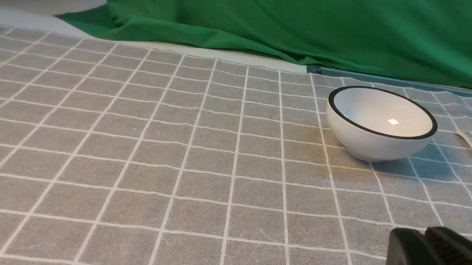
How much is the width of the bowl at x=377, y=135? 10.2 cm.
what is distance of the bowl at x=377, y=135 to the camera 36.3 cm.
